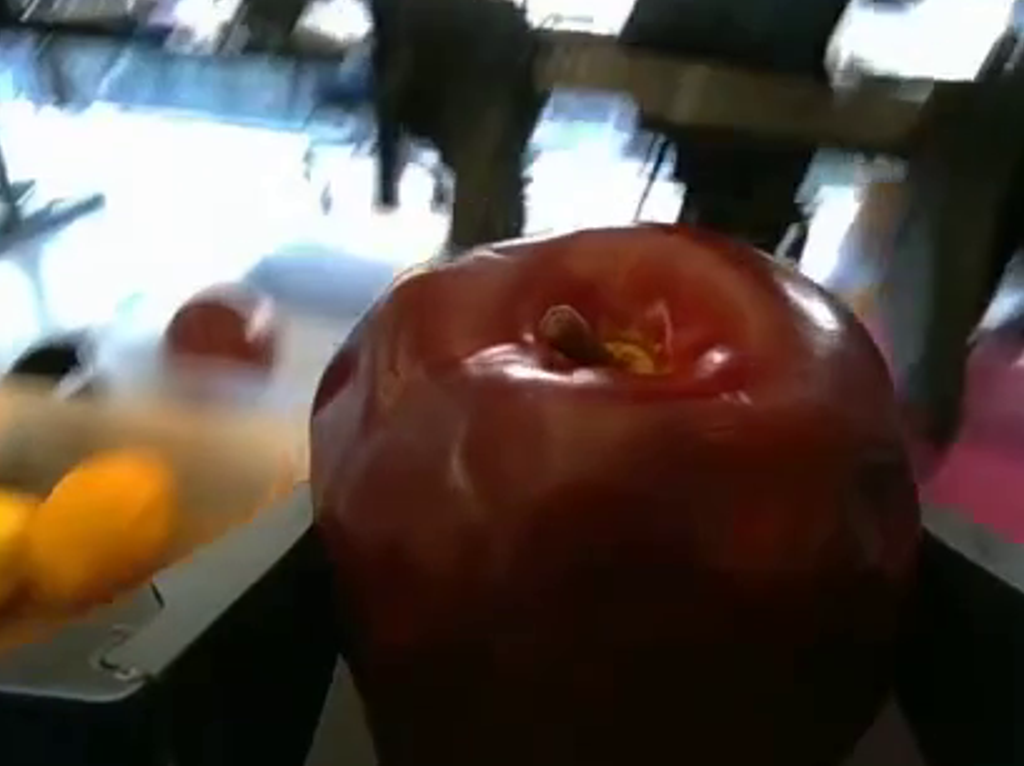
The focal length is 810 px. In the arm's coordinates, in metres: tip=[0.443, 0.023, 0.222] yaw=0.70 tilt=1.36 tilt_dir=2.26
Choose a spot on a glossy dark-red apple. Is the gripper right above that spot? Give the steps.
Glossy dark-red apple: at (614, 511)
Where the gripper would land: (615, 522)
Offset right in the picture ~ -0.004 m
Offset up in the picture ~ -0.023 m
Picture right, in the arm's axes = (cos(yaw), sin(yaw)) = (cos(0.70), sin(0.70)) = (0.765, 0.644)
Picture up, in the arm's axes = (-sin(yaw), cos(yaw)) = (-0.644, 0.765)
Move = offset right * picture right + offset up * picture up = -0.004 * (0.765, 0.644) + (-0.023) * (-0.644, 0.765) = (0.012, -0.020) m
Target = tip + move = (0.443, 0.023) + (0.012, -0.020) = (0.455, 0.003) m
Distance to move = sqrt(0.012**2 + (-0.020)**2) = 0.023 m
Lined up (within 0.02 m)? 0.023 >= 0.02, so no
